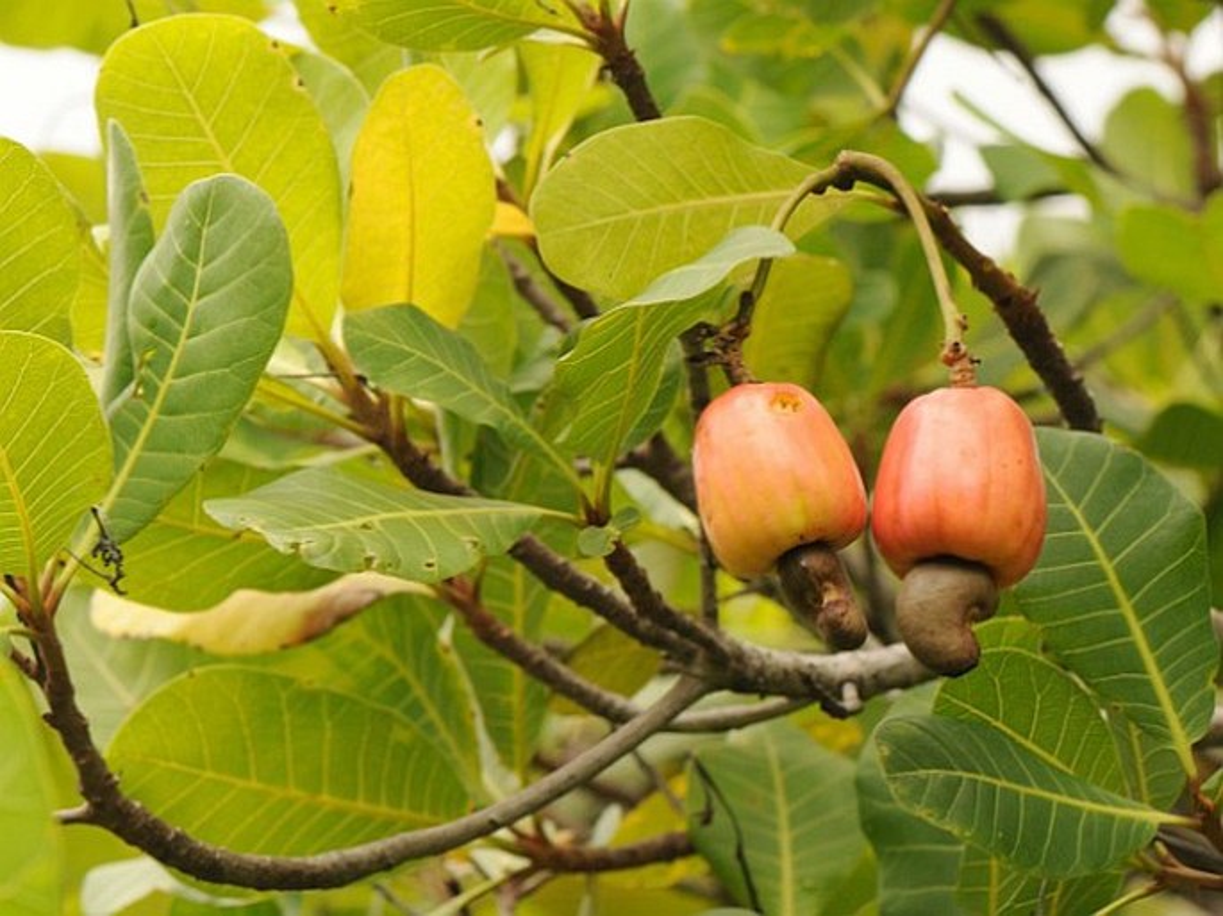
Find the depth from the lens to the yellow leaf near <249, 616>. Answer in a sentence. The distance between the camera and the yellow leaf near <249, 616> comes out to 46.5 in.
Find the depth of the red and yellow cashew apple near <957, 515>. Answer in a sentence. The distance between the camera and the red and yellow cashew apple near <957, 515> comes out to 35.7 in.
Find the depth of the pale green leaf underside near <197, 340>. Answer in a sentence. The distance between the camera and the pale green leaf underside near <197, 340> comes out to 38.7 in.
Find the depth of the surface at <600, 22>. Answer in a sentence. The distance between the camera and the surface at <600, 22> comes out to 42.6 in.
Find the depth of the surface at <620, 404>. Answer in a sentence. The distance between the camera and the surface at <620, 404> comes out to 40.2 in.
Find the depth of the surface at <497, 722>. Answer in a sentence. The distance between the camera and the surface at <497, 722> comes out to 50.1 in.
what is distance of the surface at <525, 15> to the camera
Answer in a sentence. The surface at <525, 15> sits 42.1 in from the camera.
